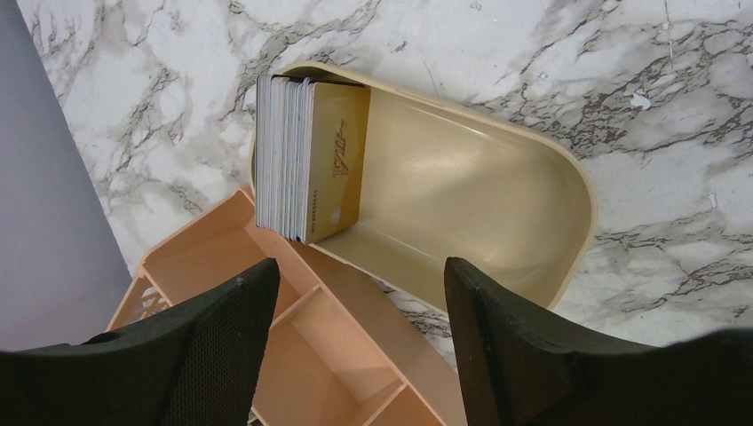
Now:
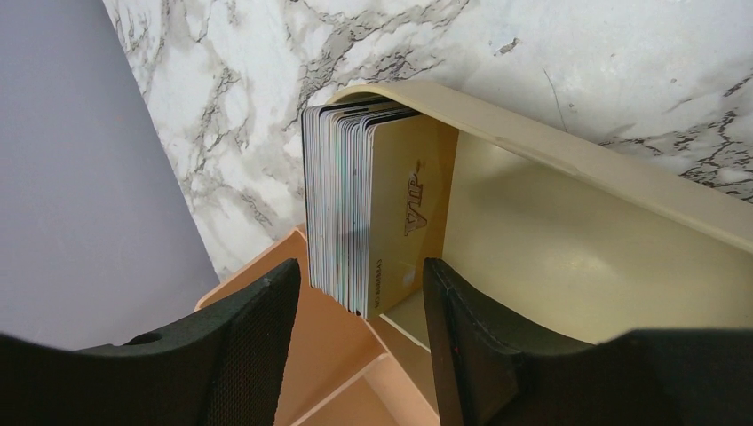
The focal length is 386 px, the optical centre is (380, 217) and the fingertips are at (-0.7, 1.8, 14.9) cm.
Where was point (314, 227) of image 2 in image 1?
[262, 170]
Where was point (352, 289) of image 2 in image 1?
[292, 220]
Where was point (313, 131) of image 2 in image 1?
[265, 91]
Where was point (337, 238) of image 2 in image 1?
[281, 178]
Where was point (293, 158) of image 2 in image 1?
[228, 144]
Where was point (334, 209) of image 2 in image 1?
[280, 152]
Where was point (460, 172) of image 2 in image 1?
[371, 131]
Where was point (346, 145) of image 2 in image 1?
[292, 99]
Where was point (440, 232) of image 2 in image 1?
[358, 181]
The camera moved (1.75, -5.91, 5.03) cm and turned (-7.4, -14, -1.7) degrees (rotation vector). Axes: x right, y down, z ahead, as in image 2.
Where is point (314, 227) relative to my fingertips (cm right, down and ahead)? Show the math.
Same point in image 1: (262, 170)
Lens distortion: small
Corrected for the turn = (262, 170) rotated by (7.4, 14, 1.7) degrees = (360, 119)
Parallax in y = 119 − 227 = -108 px
Pixels from centre = 119 − 217 = -98 px
Depth = (focal length × move down − pixels from centre × move ahead) / parallax = (386 × (-5.91) − (-98) × 5.03) / (-108) = (-2281.26 − (-492.94)) / (-108) = -1788.32 / (-108) = 16.6 cm
Right of the camera = (x − centre x) × depth / focal length = (314 − 380) × 16.6 / 386 = -2.8 cm
Down from the camera = (y − centre y) × depth / focal length = (227 − 217) × 16.6 / 386 = 0.4 cm
Offset = (right, down, depth) − fingertips = (-2.8, 0.4, 16.6) − (-0.7, 1.8, 14.9) = (-2.1, -1.4, 1.7) cm
Between the fingers? no
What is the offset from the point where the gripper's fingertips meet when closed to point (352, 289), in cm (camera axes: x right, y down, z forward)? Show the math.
Same point in image 1: (292, 220)
Lens distortion: small
Corrected for the turn = (292, 220) rotated by (7.4, 14, 1.7) degrees = (388, 169)
Parallax in y = 169 − 289 = -120 px
Pixels from centre = 169 − 217 = -48 px
Depth = (focal length × move down − pixels from centre × move ahead) / parallax = (386 × (-5.91) − (-48) × 5.03) / (-120) = (-2281.26 − (-241.44)) / (-120) = -2039.82 / (-120) = 17.0 cm
Right of the camera = (x − centre x) × depth / focal length = (352 − 380) × 17.0 / 386 = -1.2 cm
Down from the camera = (y − centre y) × depth / focal length = (289 − 217) × 17.0 / 386 = 3.2 cm
Offset = (right, down, depth) − fingertips = (-1.2, 3.2, 17.0) − (-0.7, 1.8, 14.9) = (-0.5, 1.4, 2.1) cm
Between the fingers? no
